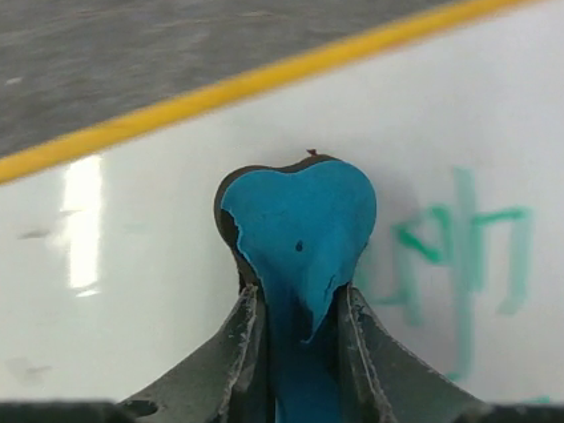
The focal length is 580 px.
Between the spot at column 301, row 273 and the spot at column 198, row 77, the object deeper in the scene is the spot at column 198, row 77.
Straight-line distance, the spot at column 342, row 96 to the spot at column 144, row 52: 5.4 inches.
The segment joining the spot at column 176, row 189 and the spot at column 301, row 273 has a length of 8.2 inches.
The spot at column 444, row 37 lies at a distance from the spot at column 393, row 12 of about 1.6 inches.
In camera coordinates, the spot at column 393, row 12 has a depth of 14.6 inches.
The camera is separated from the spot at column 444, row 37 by 13.9 inches.
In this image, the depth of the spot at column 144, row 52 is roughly 15.2 inches.
